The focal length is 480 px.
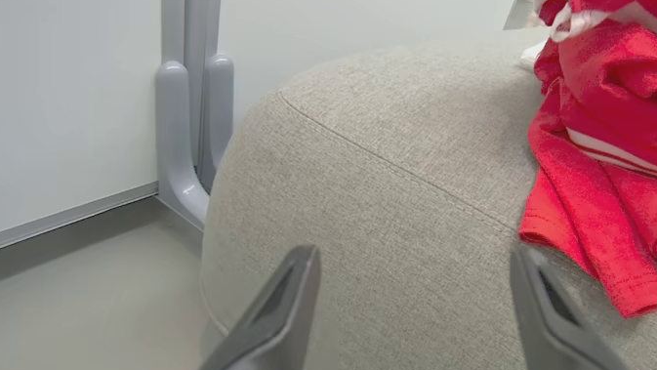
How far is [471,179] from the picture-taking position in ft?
0.948

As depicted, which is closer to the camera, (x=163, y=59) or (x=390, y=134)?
(x=390, y=134)

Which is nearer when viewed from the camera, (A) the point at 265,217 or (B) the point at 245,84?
(A) the point at 265,217

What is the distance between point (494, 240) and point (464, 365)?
0.255 ft

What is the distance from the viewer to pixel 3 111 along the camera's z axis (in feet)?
1.582

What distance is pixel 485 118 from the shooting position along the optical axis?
332mm

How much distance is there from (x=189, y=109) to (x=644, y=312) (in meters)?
0.545

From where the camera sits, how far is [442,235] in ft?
0.911

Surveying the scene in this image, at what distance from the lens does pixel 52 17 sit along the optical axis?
478 millimetres

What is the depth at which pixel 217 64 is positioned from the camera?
2.084 ft

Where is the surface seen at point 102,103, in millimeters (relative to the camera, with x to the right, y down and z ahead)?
(-238, -84, 555)

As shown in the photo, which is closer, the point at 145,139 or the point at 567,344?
the point at 567,344

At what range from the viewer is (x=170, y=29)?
0.575 m

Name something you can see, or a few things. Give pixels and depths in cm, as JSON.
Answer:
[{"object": "grey seat", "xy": [401, 193], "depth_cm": 29.6}, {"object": "grey metal post", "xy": [189, 95], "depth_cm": 61.9}]

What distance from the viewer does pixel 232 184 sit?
377 mm

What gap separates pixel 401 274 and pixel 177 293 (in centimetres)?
39.4

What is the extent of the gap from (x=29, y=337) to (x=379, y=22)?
0.686m

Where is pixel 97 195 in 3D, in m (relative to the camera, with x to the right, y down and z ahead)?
(-0.268, 0.014, 0.602)
